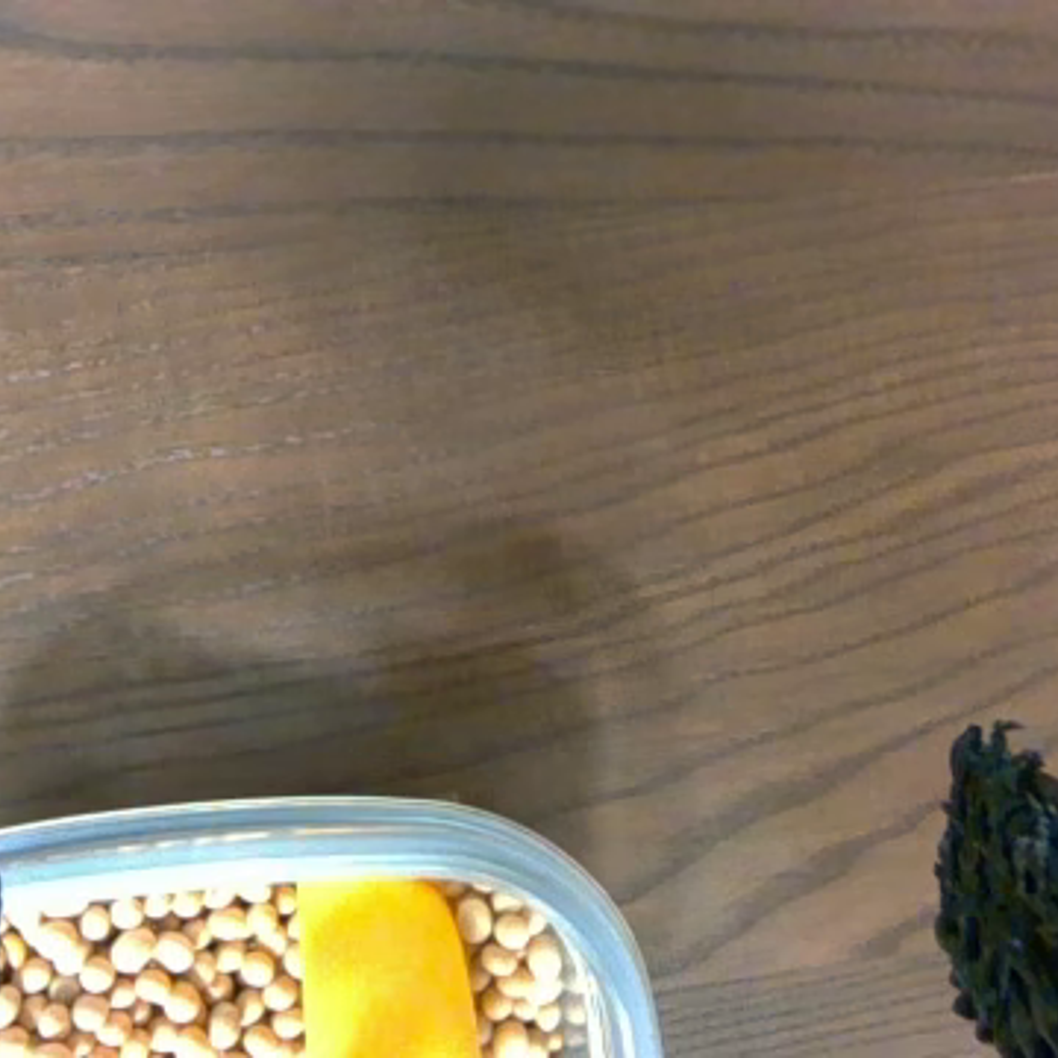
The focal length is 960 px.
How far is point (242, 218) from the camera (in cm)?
23.3
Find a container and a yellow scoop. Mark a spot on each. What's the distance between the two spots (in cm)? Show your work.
Container: pixel (286, 839), depth ≈ 16.2 cm
Yellow scoop: pixel (383, 956), depth ≈ 17.0 cm
Gap across the image ≈ 2.9 cm
Depth gap = 17.0 - 16.2 = 0.8 cm
Straight-line distance = sqrt(gap across the image^2 + depth gap^2) = sqrt(2.9^2 + 0.8^2) = 3.0 cm
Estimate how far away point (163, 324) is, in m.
0.232
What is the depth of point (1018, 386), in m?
0.245
